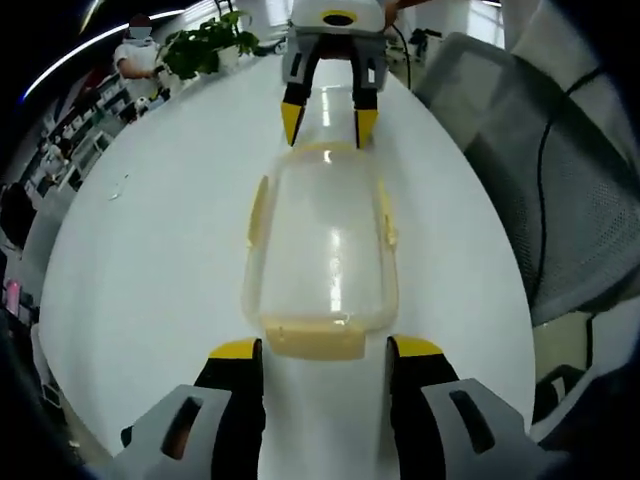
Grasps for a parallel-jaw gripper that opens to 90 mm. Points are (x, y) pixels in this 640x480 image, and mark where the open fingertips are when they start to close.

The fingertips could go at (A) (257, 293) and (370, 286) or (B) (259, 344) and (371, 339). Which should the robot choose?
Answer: B

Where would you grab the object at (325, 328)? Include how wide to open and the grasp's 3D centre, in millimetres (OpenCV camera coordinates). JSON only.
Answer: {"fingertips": [[257, 342], [371, 337]], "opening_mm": 78, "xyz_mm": [-8, 67, 129]}

